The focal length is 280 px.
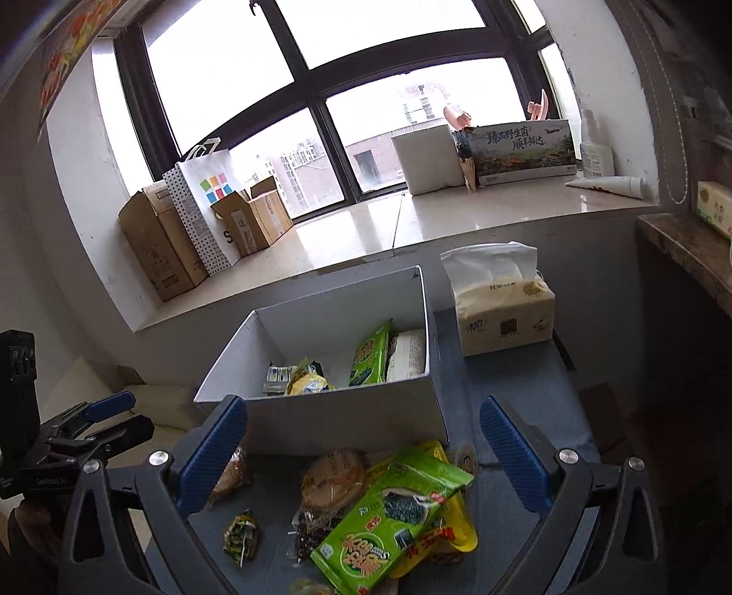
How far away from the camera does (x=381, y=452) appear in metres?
0.285

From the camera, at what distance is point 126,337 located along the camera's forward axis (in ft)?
2.539

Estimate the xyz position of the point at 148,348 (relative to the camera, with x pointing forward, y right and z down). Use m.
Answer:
(0.770, -0.735, 0.110)

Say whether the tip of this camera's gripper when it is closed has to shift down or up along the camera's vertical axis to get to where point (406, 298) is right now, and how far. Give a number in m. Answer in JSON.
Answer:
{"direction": "up", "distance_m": 0.063}

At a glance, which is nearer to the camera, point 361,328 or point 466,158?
point 361,328

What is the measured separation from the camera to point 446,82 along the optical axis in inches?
25.92

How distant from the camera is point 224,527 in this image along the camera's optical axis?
10.04 inches

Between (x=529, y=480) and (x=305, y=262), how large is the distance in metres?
0.537

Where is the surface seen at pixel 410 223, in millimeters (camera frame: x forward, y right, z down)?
(527, 97, -183)

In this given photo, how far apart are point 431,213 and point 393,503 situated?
0.521 meters

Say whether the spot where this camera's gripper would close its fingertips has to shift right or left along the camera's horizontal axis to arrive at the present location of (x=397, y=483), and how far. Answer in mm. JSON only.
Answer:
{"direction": "right", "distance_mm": 31}

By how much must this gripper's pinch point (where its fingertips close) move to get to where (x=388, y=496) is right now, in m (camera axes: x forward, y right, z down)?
(0.076, 0.023, 0.117)

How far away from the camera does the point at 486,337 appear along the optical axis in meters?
0.343

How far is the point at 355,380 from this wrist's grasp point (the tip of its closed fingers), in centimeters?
25.6

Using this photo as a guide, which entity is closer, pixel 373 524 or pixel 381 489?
pixel 373 524

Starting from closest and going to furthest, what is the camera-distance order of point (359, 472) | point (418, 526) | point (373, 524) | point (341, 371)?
1. point (418, 526)
2. point (373, 524)
3. point (359, 472)
4. point (341, 371)

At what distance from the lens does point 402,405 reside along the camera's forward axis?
0.239 m

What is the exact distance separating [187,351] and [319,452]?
612mm

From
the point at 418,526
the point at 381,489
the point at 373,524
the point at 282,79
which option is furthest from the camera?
the point at 282,79

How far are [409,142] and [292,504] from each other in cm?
80.4

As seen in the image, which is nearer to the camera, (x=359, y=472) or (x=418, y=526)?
(x=418, y=526)

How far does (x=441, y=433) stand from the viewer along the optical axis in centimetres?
26.1

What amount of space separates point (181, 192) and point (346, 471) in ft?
2.921

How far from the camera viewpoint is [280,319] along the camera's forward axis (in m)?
0.463

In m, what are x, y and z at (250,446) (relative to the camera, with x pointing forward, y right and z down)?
(0.339, -0.152, 0.178)

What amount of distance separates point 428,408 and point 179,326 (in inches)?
27.58

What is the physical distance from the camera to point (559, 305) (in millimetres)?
429
